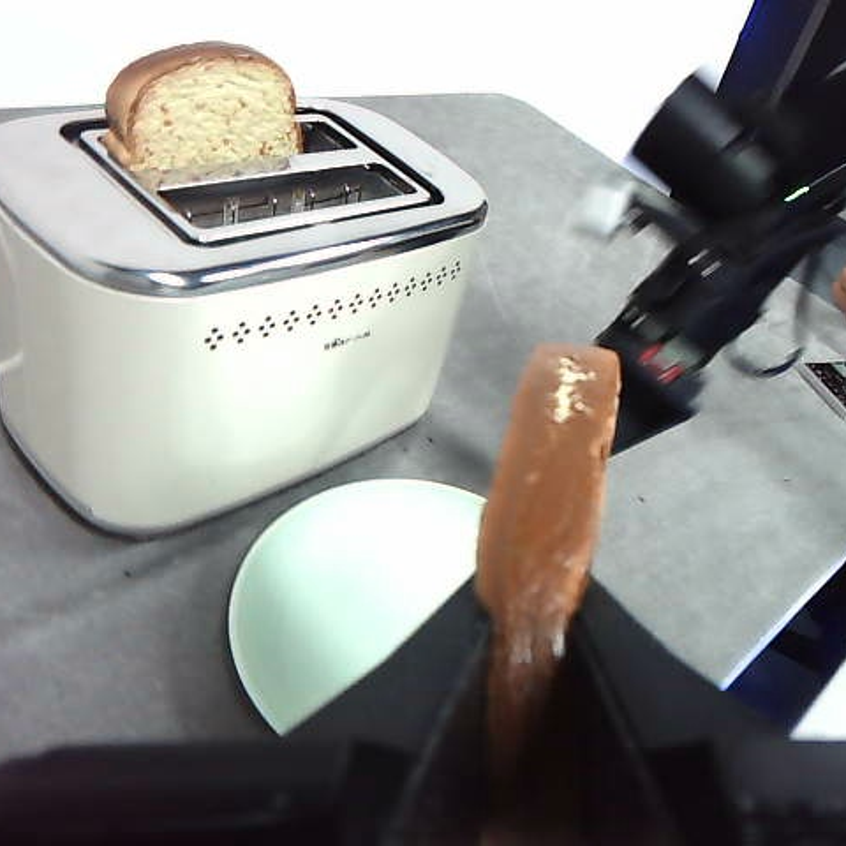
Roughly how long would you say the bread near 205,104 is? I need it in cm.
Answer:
9.6
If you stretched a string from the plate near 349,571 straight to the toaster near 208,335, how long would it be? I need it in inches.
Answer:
6.7
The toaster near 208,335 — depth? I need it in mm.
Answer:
361
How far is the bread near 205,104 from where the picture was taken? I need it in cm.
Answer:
41.0
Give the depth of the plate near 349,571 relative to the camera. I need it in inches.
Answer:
18.4
